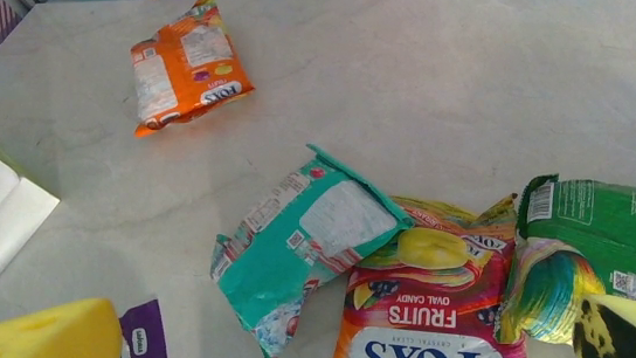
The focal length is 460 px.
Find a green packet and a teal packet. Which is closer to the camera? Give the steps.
Green packet: at (624, 240), depth ~ 28.6 cm
Teal packet: at (303, 240), depth ~ 33.0 cm
Depths: 28.6 < 33.0
Closer: green packet
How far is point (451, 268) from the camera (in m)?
0.303
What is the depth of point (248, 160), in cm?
45.0
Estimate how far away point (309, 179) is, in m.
0.369
